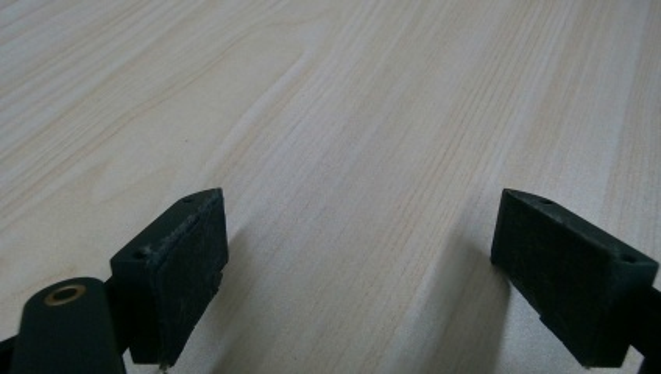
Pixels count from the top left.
The image puts the spot at (633,342) at a depth of 0.062 m.
Going straight from the spot at (133,265) to the spot at (186,211) covers 0.019 m.
The spot at (412,148) is at a depth of 0.121 m.
The camera is separated from the spot at (133,265) by 0.058 m.
The range from the camera to the spot at (186,211) is 0.075 m.
From the viewpoint of this photo, the spot at (579,58) is 0.144 m away.
The distance from the camera to the spot at (172,36) is 0.149 m.
